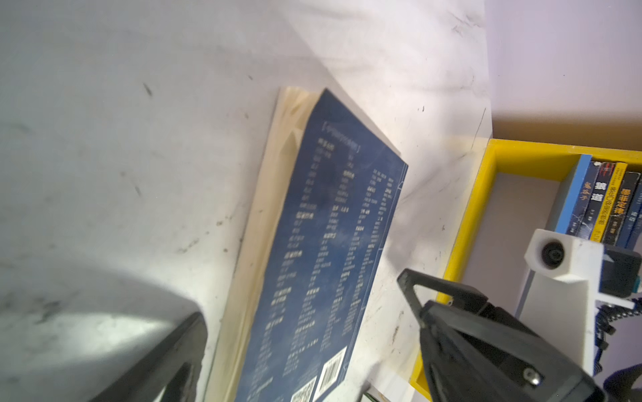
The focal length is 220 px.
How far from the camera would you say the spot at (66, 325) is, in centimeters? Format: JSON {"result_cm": 7.0}
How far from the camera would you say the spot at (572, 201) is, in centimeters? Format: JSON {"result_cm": 36.6}
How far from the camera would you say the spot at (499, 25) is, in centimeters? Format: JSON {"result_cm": 30.2}
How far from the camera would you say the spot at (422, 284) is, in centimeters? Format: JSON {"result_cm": 19.9}
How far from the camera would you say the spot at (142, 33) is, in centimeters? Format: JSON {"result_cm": 6.5}
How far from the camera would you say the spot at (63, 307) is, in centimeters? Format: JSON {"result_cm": 6.8}
